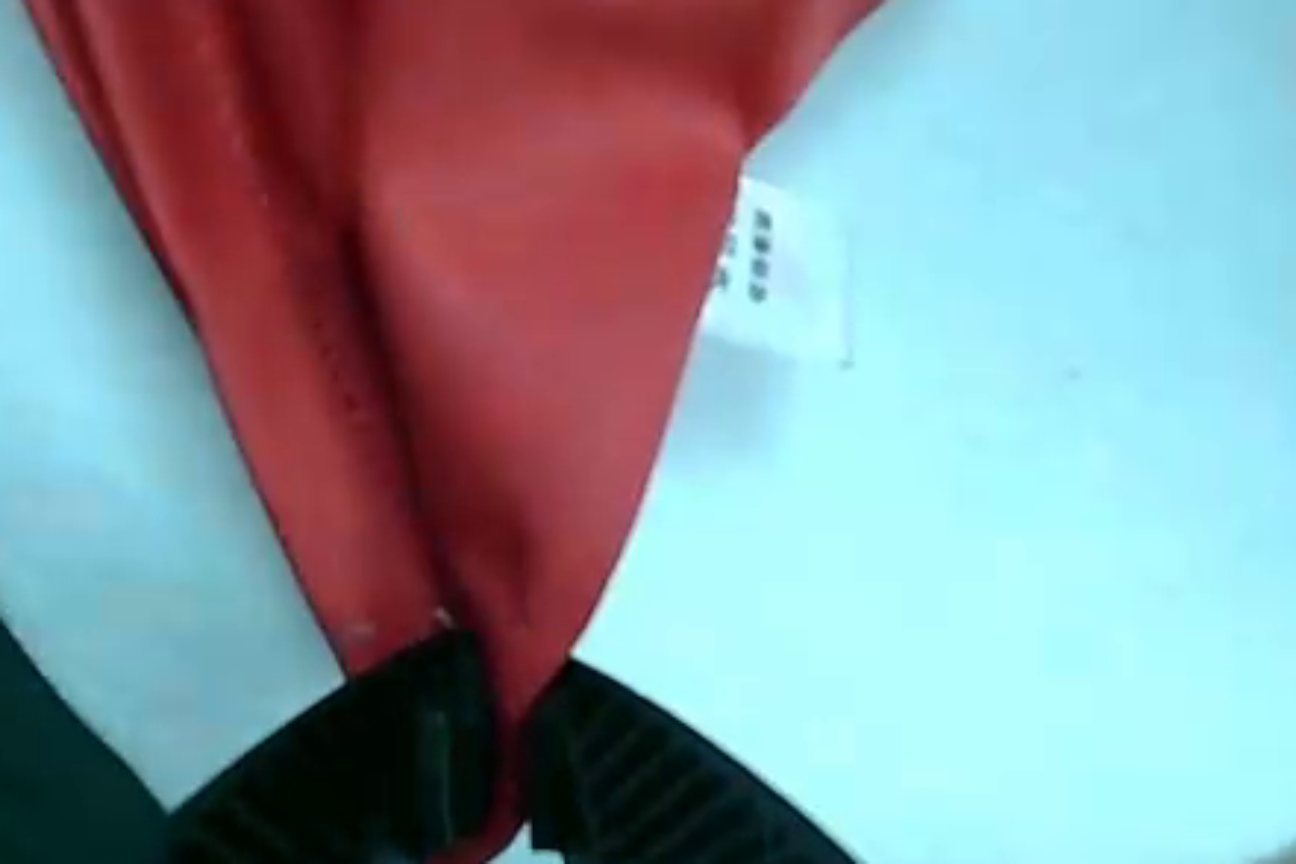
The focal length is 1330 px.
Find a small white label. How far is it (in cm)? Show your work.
Location: (765, 268)
Edge pixels: (771, 353), (806, 210)
Apparent size = sqrt((806 - 771)^2 + (353 - 210)^2) = 147 px
Actual size: about 1.4 cm
Distance from the camera = focal length * actual size / apparent size = 1330 * 1.4 / 147 = 12.7 cm
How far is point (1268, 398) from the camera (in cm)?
13.4
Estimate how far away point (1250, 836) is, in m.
0.16
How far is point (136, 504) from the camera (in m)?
0.14
